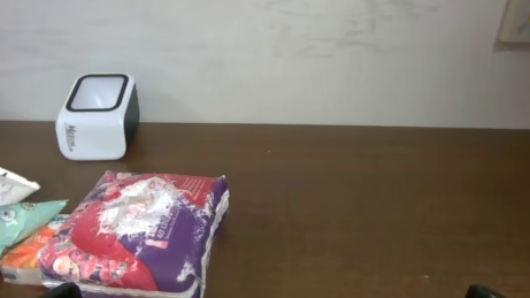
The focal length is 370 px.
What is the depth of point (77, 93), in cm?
52.6
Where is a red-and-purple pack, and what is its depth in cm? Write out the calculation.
Pixel: (129, 245)
Edges: (62, 227), (212, 243)
Size in the image = sqrt((212 - 62)^2 + (243 - 227)^2) = 151 px
Physical size: about 12.0 cm
Distance from the camera = focal length * physical size / size in the image = 370 * 12.0 / 151 = 29.4 cm
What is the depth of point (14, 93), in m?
0.614
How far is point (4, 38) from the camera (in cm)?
56.8
